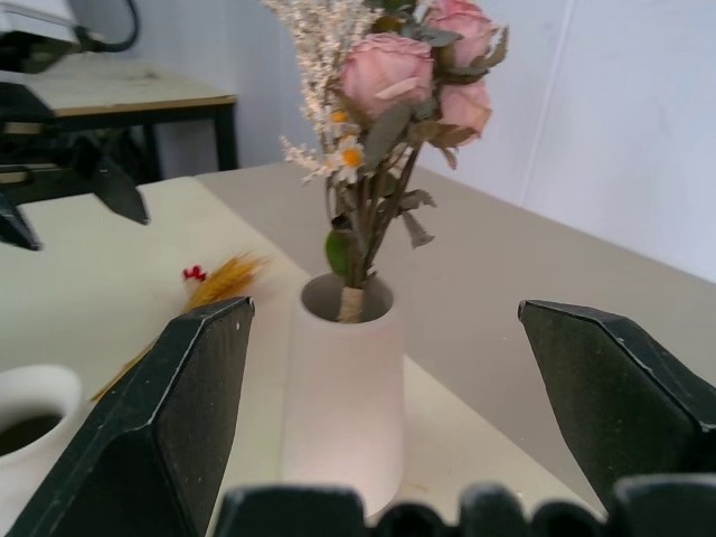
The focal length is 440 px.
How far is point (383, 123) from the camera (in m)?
0.172
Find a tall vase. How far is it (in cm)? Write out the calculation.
Pixel: (344, 416)
Opposite edges: (286, 391), (402, 397)
Span in the image = sqrt((402 - 286)**2 + (397 - 391)**2) = 116 px
Physical span ~ 6.3 cm
Depth = focal length * physical span / span in the image = 440 * 6.3 / 116 = 23.9 cm
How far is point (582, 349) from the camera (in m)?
0.080
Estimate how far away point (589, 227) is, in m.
0.634
